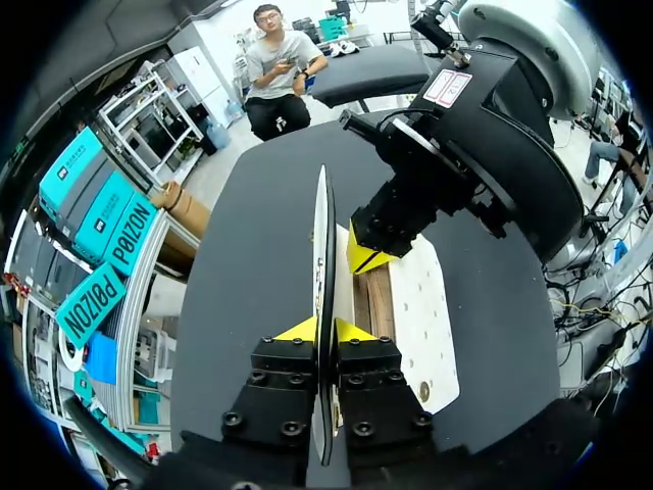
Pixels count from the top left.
From the camera's point of view, is the surface at column 368, row 94 more than 30 centimeters away?

yes

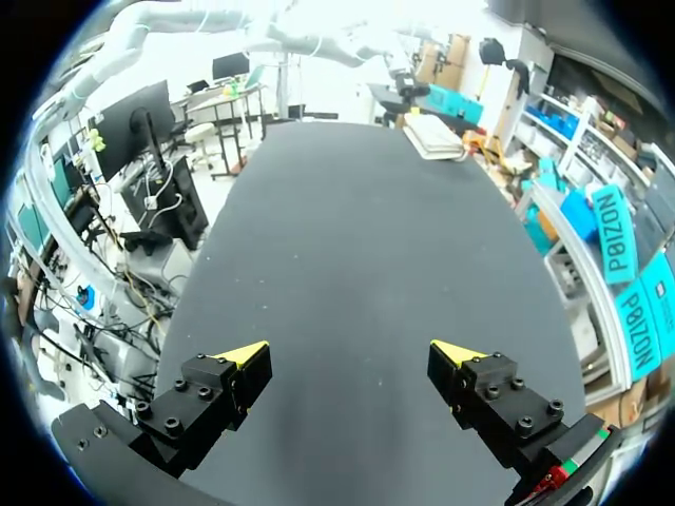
From the camera's point of view, is the surface at column 272, row 400 more than 10 centimeters away?

yes

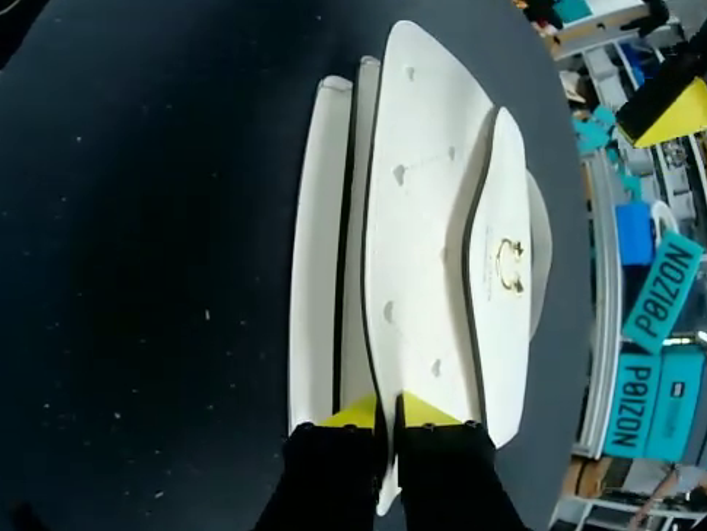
From the camera's point of view, is the surface at column 327, row 264 more than 20 centimeters away?

no

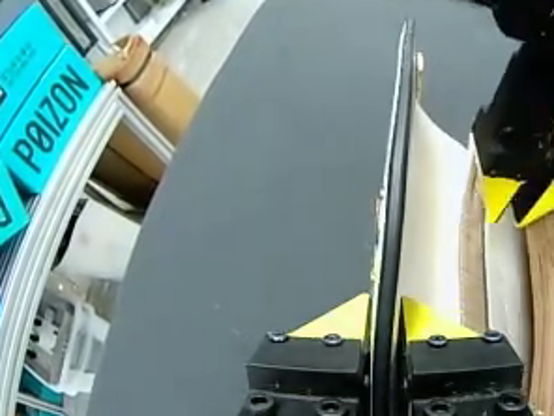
From the camera's point of view, is the surface at column 199, row 34 more than 700 centimeters away?

no

